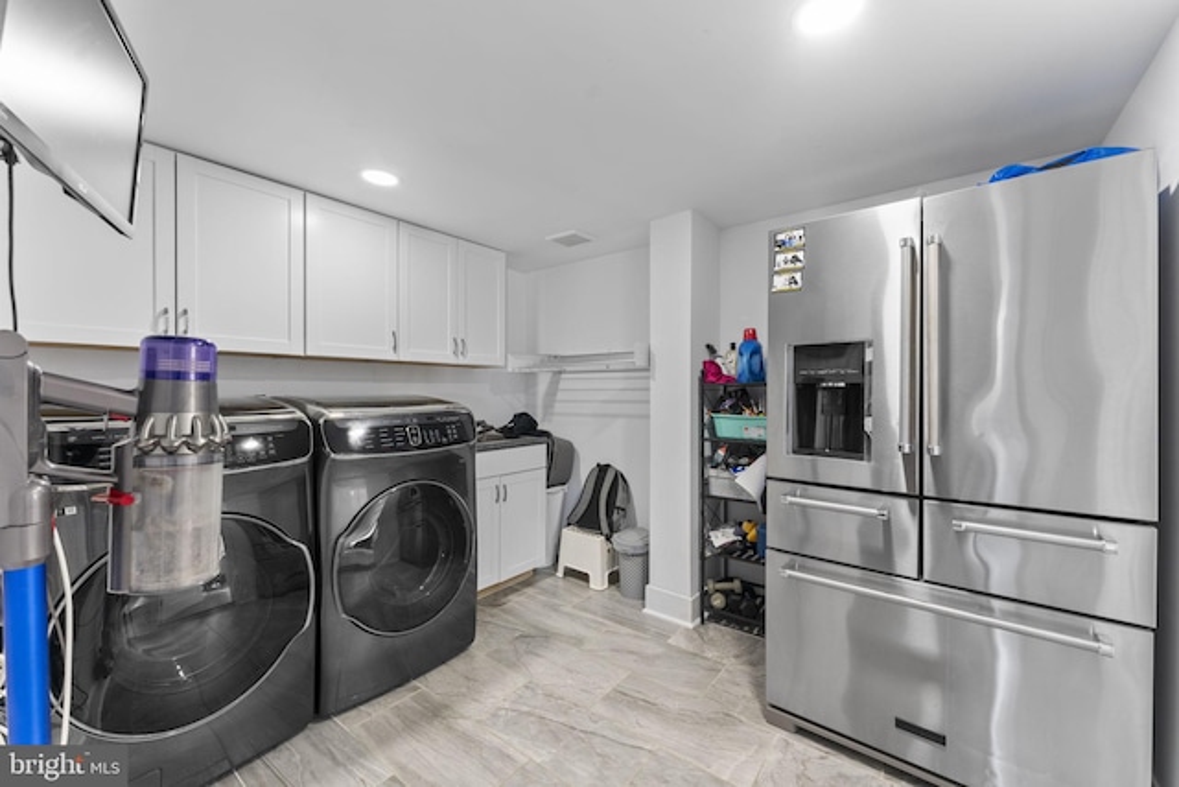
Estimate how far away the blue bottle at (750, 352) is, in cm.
246.1
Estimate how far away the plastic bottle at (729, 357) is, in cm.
263.4
